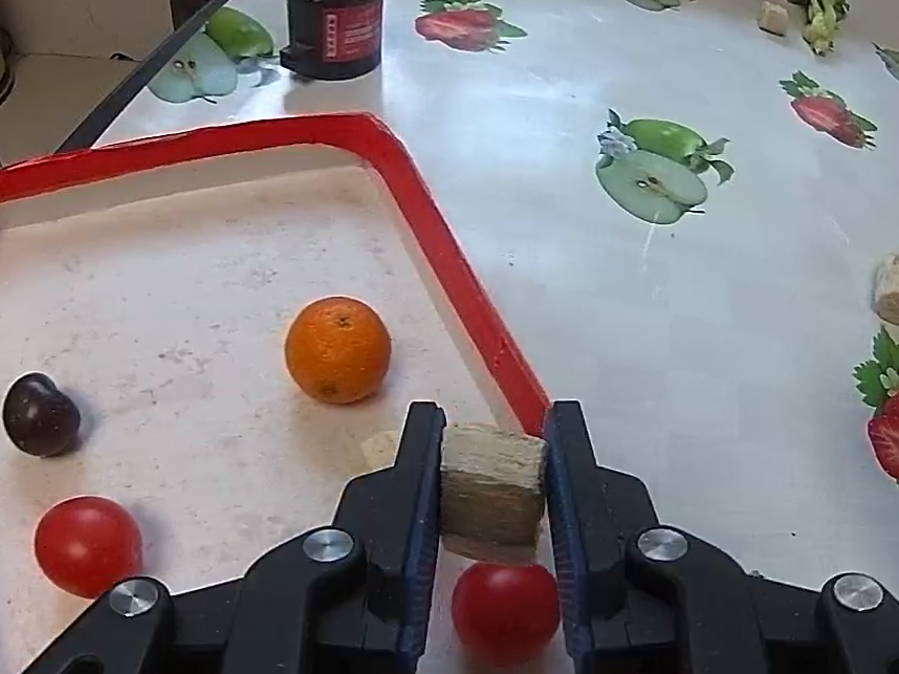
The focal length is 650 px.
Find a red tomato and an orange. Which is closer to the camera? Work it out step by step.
Red tomato: pixel (84, 539), depth ~ 14.1 cm
Orange: pixel (334, 341), depth ~ 20.3 cm
Compare the depths: 14.1 < 20.3
Closer to the camera: red tomato
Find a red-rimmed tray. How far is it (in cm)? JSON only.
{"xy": [143, 274], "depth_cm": 23.8}
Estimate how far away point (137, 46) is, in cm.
163.7
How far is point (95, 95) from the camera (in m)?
1.562
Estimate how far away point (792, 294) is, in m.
0.293
